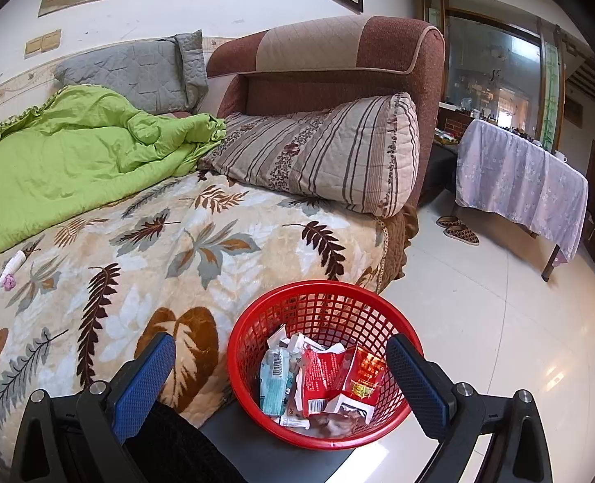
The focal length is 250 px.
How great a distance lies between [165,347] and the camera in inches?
3.66

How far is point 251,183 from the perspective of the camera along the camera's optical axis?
61.8 cm

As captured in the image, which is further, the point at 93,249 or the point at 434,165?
the point at 434,165

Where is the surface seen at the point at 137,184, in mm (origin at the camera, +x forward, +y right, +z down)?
(589, -441, -170)

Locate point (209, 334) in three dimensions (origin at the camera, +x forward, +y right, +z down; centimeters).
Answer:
(26.0, -10.0, 10.5)

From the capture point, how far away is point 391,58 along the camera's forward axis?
1.506 feet

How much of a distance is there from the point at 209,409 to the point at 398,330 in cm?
26.6

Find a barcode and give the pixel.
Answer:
(277, 363)

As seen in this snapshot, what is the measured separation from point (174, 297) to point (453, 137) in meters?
2.583

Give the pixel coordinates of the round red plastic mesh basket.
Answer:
(367,302)

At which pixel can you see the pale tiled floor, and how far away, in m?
(489, 326), 0.789 m

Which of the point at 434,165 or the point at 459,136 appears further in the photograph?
the point at 459,136

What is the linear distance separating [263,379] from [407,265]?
104.3 cm

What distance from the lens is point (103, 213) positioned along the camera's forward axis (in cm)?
47.3

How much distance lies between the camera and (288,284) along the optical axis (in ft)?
1.013

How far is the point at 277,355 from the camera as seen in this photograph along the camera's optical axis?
240 mm

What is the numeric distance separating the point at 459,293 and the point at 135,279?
1183 mm

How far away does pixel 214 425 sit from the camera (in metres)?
0.267

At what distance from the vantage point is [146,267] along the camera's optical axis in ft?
1.070

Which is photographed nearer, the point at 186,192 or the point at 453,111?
the point at 186,192
